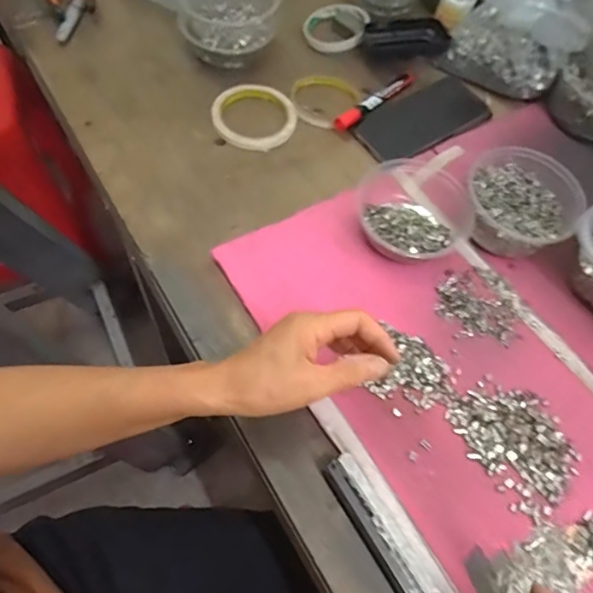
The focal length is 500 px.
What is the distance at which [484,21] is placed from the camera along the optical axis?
62.7 centimetres

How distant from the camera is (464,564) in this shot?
38.3cm

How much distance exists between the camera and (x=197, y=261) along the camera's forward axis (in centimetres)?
50.0

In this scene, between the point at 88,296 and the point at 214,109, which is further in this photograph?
the point at 88,296

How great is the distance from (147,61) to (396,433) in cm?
51.9

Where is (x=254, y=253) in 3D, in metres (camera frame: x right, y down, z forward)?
(-0.041, -0.042, 0.491)

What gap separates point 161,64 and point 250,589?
2.039 feet

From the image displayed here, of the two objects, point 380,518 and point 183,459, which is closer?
point 380,518

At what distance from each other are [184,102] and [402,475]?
46.5 centimetres

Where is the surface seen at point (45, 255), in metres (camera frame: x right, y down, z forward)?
(-0.445, -0.072, 0.897)

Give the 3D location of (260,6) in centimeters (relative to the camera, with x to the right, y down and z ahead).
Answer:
(-4.5, -36.3, 63.3)

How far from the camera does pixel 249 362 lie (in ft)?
1.12

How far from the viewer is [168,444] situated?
1.03m

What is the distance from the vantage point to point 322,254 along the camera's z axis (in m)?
0.50

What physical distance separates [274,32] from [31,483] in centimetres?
81.8

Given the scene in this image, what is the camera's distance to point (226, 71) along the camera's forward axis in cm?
62.1

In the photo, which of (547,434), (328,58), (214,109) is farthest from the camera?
(328,58)

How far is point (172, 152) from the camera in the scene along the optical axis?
1.825ft

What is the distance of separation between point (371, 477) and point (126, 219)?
339 mm

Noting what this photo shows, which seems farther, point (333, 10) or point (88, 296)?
point (88, 296)

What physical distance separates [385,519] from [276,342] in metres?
0.16

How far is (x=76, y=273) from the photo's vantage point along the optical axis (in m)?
1.00

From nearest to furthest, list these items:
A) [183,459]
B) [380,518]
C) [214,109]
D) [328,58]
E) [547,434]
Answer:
[380,518] → [547,434] → [214,109] → [328,58] → [183,459]
